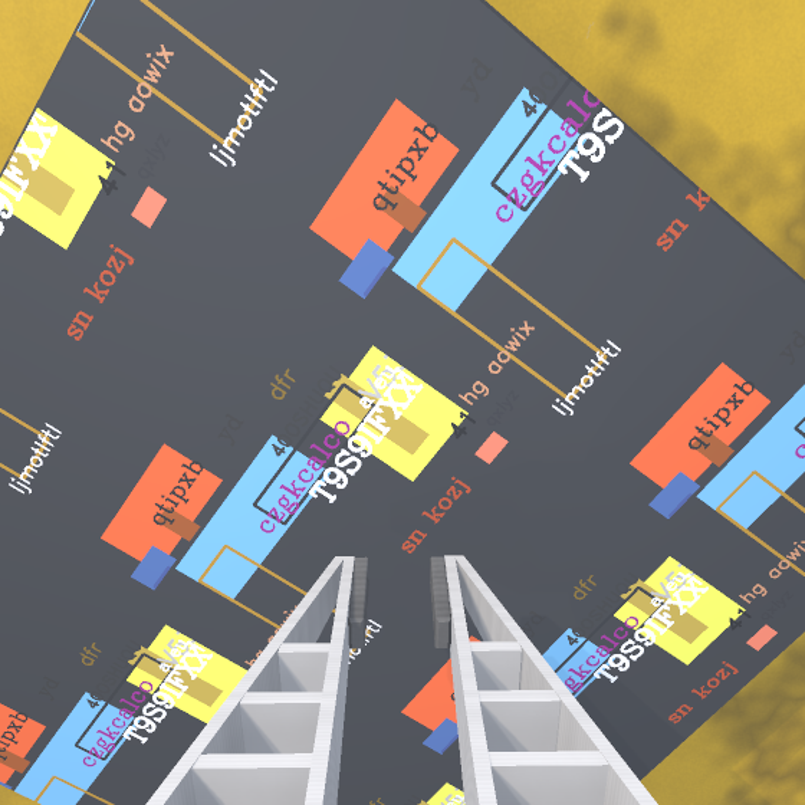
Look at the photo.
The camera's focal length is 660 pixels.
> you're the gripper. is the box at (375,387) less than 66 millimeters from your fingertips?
Yep.
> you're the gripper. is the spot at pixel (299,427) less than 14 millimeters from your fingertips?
Nope.
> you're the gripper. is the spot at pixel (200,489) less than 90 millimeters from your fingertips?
Yep.
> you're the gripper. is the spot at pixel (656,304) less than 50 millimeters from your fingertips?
Nope.
